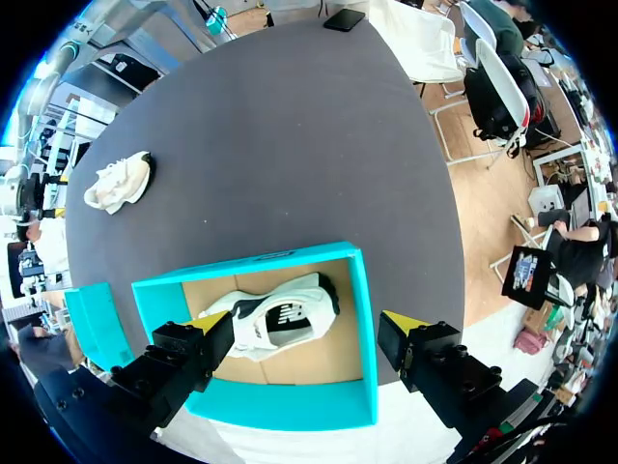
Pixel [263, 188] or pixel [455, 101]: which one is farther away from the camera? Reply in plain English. From the camera's viewpoint, the farther of pixel [263, 188] and pixel [455, 101] is pixel [455, 101].
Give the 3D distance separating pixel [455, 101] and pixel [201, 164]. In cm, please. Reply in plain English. In the real scene, pixel [455, 101] and pixel [201, 164] are separated by 167.8 cm, point to point.
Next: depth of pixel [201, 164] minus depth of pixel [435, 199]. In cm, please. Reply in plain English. Seen from the camera, pixel [201, 164] lies further off than pixel [435, 199] by about 5.1 cm.
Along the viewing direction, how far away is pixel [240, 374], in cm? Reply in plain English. The camera sees pixel [240, 374] at a depth of 37.4 cm.
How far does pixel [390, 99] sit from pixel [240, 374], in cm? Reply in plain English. The direct distance between pixel [240, 374] and pixel [390, 99] works out to 68.5 cm.
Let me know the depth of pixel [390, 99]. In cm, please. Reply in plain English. The photo places pixel [390, 99] at a depth of 32.7 cm.
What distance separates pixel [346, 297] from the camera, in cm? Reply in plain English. The range from the camera to pixel [346, 297] is 34.5 cm.
